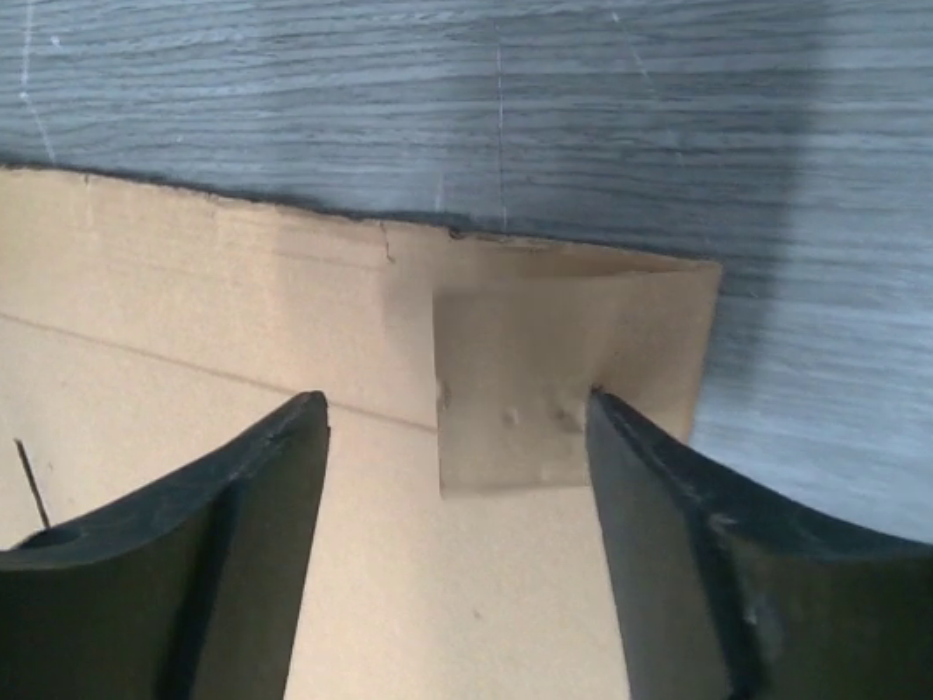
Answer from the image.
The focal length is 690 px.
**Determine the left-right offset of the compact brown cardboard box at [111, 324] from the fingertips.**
11.3 centimetres to the left

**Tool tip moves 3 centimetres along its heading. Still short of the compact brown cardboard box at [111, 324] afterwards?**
yes

